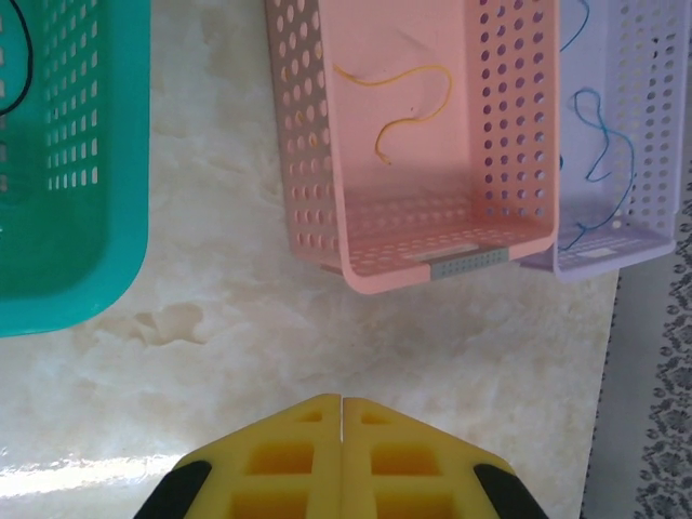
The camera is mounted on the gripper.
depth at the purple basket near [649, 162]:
49.0 centimetres.
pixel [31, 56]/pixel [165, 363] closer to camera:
Pixel [31, 56].
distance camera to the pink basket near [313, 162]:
24.7 centimetres.
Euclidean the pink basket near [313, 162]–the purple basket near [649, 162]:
45.2 centimetres.
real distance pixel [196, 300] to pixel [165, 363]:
4.3 centimetres.
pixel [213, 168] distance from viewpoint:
26.8 centimetres.
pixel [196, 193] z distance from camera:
26.4 centimetres.
